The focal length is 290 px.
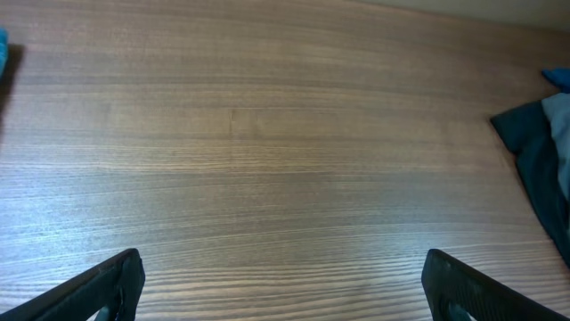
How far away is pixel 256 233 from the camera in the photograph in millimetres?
363

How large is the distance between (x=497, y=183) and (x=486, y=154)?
5.3 cm

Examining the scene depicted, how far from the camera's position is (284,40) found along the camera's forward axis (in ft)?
1.654

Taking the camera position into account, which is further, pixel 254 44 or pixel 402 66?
pixel 402 66

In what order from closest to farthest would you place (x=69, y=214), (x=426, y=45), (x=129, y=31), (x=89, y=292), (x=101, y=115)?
(x=89, y=292)
(x=69, y=214)
(x=101, y=115)
(x=129, y=31)
(x=426, y=45)

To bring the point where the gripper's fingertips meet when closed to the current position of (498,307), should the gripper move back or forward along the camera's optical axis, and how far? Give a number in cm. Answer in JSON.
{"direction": "back", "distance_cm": 3.2}

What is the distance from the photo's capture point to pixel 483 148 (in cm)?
51.2

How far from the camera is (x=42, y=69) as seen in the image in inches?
15.11

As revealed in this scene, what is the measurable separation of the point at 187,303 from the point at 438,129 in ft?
1.546

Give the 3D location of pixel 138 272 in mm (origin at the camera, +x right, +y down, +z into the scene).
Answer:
(-48, 36, 93)

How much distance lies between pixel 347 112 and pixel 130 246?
1.179 feet

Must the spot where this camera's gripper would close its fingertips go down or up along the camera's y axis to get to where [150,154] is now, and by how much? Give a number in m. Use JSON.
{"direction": "up", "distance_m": 0.042}

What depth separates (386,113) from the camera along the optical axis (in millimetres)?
490

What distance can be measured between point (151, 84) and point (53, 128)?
0.433 ft

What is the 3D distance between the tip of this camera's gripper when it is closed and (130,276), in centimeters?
4.7

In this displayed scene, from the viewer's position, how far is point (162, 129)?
1.276 ft

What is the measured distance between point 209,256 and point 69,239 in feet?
0.502

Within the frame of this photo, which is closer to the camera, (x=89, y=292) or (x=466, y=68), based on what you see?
(x=89, y=292)

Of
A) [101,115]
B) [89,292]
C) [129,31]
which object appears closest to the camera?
[89,292]

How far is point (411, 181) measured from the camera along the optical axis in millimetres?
448

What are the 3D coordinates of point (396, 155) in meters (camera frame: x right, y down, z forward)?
(0.178, -0.009, 0.461)

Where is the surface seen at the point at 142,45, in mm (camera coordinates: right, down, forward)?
(-216, -174, 434)

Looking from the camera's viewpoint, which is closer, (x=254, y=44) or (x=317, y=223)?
(x=317, y=223)

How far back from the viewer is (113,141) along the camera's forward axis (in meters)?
0.368

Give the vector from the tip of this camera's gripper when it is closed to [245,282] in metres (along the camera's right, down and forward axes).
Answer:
(-0.046, 0.108, 0.243)

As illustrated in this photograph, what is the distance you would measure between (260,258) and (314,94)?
269 millimetres

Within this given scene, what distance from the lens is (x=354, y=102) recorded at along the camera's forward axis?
0.485m
